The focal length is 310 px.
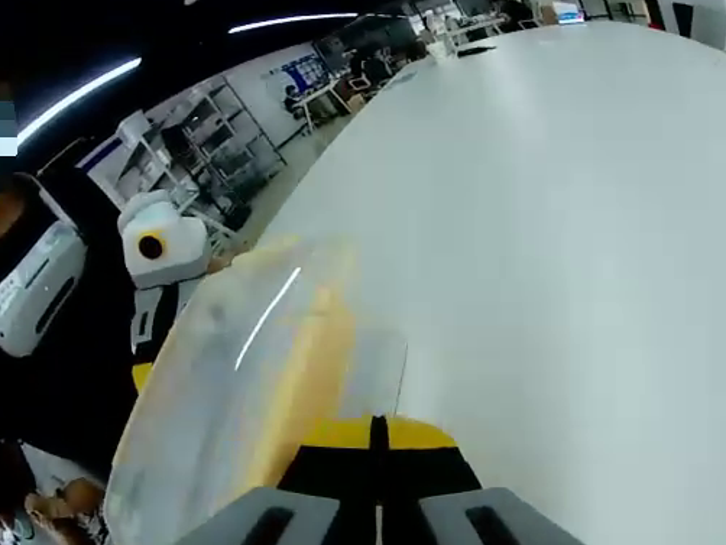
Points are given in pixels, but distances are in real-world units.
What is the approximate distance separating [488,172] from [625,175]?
0.435 feet

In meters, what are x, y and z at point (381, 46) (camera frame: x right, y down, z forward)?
(0.297, -4.601, 4.948)

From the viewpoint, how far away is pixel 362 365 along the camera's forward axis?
7.38 inches

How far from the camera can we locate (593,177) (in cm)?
18.7

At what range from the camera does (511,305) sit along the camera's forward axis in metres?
0.159

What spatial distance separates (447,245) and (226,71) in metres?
5.789

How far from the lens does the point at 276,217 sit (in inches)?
18.81

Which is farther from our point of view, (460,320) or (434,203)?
(434,203)

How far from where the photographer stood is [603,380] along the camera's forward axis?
0.102m

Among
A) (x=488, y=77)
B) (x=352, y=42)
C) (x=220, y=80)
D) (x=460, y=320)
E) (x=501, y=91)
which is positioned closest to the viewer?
(x=460, y=320)

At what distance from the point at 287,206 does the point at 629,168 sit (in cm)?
47.4

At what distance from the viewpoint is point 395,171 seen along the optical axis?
0.364 metres

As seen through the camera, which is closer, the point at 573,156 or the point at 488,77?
the point at 573,156

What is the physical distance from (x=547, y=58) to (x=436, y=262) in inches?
25.83

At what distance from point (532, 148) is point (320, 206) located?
10.89 inches

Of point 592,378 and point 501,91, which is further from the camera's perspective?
point 501,91

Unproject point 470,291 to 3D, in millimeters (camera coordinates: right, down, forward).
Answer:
(67, 12, 183)

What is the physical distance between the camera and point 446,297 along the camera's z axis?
0.190m

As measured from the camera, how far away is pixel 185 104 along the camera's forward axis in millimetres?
3584

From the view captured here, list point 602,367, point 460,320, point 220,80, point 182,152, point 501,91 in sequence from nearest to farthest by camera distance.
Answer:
point 602,367 < point 460,320 < point 501,91 < point 182,152 < point 220,80

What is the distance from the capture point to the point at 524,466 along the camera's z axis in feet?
0.324

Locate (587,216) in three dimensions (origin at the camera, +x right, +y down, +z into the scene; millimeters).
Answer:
(155, -41, 167)

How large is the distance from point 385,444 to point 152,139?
14.861 feet
